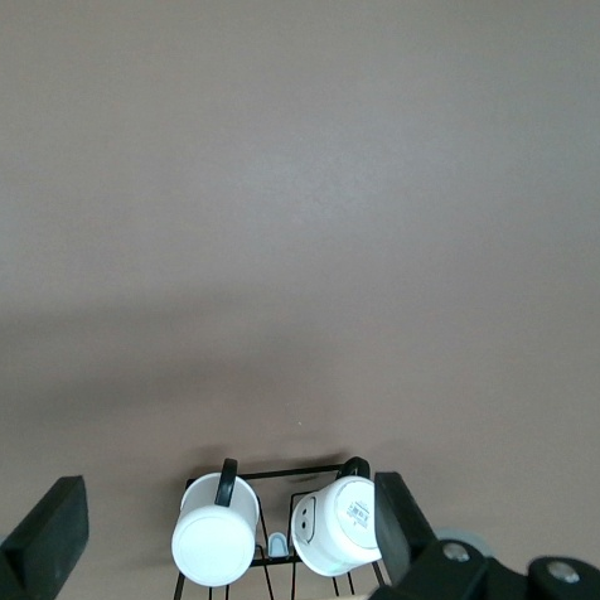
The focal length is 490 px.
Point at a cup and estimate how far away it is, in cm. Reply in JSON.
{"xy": [214, 532], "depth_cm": 49.6}
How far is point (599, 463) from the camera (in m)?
0.652
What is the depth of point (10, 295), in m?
0.603
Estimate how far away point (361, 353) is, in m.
0.623
